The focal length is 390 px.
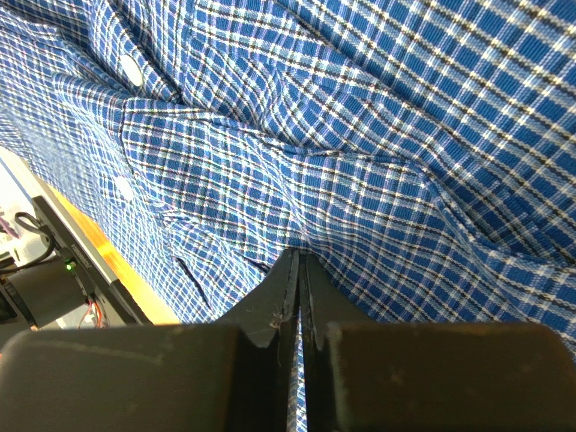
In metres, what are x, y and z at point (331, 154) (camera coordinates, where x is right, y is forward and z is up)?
(0.012, 0.109, 0.017)

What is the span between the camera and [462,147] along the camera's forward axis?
0.297ft

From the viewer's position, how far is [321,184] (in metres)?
0.114

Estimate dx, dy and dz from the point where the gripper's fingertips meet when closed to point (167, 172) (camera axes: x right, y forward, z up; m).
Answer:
(-0.055, 0.009, 0.034)

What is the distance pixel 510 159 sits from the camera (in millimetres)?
85

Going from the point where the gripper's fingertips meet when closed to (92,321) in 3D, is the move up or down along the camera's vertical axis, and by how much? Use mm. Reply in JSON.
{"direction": "down", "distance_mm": 106}

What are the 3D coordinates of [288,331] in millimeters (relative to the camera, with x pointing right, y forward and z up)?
(0, 81, -24)

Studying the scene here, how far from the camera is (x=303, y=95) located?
111 millimetres

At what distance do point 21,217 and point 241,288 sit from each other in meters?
0.433

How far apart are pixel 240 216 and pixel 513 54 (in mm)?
104

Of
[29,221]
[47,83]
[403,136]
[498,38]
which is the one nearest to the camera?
[498,38]

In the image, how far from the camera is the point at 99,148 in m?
0.191

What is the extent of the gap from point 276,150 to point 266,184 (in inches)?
0.74

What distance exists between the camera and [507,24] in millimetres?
76

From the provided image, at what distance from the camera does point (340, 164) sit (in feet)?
0.353

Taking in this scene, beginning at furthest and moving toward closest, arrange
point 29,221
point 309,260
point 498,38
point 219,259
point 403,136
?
point 29,221
point 219,259
point 309,260
point 403,136
point 498,38

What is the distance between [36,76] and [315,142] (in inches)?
6.77

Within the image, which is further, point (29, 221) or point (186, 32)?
point (29, 221)

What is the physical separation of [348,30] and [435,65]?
0.082 ft

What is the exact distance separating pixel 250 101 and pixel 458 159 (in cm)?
6.9

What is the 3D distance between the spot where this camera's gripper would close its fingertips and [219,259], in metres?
0.042

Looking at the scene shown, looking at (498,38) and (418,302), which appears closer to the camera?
(498,38)

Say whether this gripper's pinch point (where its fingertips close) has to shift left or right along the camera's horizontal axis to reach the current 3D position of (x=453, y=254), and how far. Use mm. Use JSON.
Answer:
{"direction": "right", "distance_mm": 37}

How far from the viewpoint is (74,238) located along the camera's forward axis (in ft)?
1.392

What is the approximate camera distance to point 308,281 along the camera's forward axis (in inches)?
4.26

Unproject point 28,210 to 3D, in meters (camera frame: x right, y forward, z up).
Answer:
(-0.358, 0.547, 0.007)

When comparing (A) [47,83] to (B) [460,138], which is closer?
(B) [460,138]
